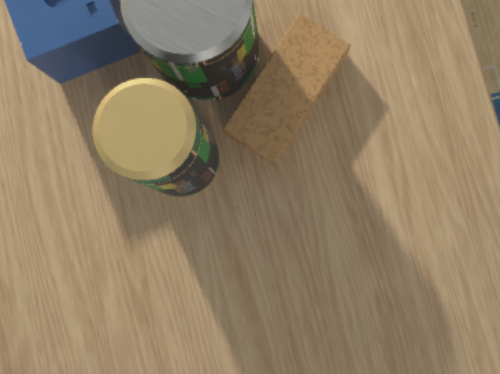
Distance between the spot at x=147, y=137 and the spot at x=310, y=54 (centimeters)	15.7 centimeters
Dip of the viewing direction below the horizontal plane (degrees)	85°
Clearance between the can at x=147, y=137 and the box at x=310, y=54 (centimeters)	0.8 centimeters
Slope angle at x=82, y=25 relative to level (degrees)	0°
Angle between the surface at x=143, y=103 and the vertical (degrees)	90°
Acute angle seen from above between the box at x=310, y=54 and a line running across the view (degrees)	57°
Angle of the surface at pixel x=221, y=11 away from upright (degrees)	90°
